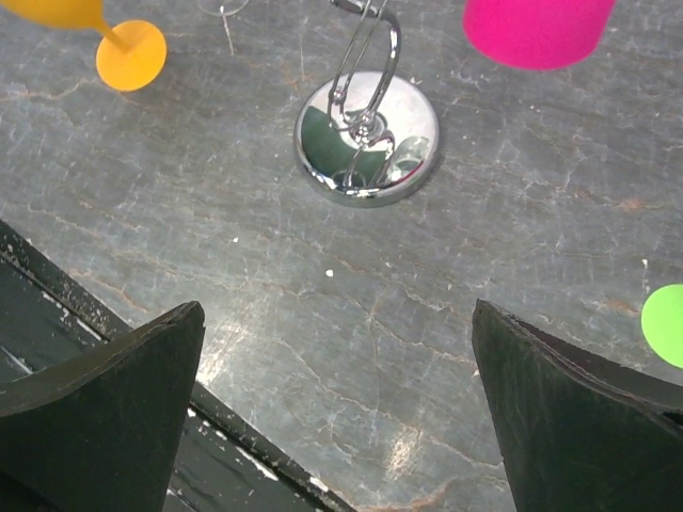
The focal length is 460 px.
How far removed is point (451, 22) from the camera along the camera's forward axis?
503 mm

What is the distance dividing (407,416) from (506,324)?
29.9cm

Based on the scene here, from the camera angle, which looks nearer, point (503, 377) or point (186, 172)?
point (503, 377)

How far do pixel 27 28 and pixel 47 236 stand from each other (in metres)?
0.272

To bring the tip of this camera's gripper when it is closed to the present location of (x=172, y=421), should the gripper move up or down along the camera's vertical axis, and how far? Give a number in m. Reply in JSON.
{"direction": "down", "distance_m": 0.026}

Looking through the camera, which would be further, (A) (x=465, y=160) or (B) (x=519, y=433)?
(A) (x=465, y=160)

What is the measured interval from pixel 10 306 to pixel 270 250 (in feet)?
0.851

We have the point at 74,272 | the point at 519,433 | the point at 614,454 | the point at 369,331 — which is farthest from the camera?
the point at 74,272

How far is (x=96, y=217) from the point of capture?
46.6 centimetres

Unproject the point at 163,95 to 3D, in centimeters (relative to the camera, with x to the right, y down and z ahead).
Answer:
(-19.4, -17.5, 50.1)

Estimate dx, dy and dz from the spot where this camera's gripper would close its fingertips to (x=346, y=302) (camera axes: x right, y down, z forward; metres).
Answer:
(0.006, 0.025, 0.275)

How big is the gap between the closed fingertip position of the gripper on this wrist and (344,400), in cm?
27.3

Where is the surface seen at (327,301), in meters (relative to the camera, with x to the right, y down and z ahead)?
(-0.013, 0.042, 0.426)

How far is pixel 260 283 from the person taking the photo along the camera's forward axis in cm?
43.5

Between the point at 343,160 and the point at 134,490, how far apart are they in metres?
0.375

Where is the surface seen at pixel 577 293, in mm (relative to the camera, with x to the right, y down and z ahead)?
(212, 34, 413)

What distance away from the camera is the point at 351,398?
40.0 centimetres

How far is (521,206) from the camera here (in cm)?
43.9

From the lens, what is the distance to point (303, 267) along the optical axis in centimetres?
43.7

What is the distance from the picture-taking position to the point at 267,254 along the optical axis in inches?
17.42

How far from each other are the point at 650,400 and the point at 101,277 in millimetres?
470

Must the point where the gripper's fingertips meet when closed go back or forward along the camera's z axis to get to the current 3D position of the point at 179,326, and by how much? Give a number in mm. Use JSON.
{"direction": "back", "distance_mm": 23}

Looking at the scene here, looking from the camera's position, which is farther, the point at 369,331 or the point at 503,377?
the point at 369,331

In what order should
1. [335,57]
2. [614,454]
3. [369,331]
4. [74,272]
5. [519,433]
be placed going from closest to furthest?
[614,454]
[519,433]
[369,331]
[74,272]
[335,57]

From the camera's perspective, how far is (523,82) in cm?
47.6

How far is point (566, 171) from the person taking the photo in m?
0.446

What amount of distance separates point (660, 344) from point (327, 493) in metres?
0.312
